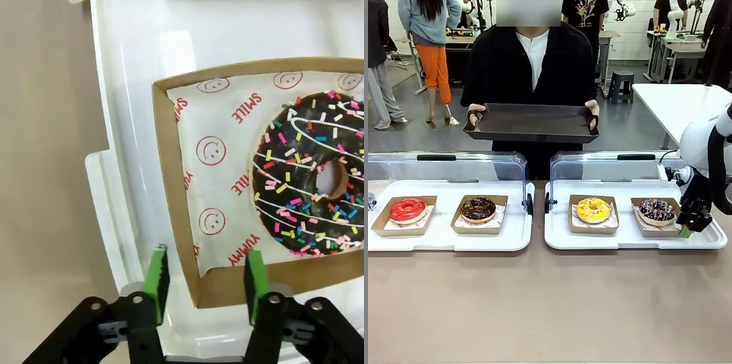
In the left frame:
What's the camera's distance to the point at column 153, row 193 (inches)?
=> ~6.7 inches.
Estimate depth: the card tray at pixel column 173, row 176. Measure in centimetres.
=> ~15.4 centimetres.
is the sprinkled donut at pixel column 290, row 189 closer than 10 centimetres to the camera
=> No.
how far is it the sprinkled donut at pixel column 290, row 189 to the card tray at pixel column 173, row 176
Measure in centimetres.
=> ~6.4 centimetres.
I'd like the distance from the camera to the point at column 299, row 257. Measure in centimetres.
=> ~17.3 centimetres.
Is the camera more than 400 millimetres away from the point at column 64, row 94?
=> No.
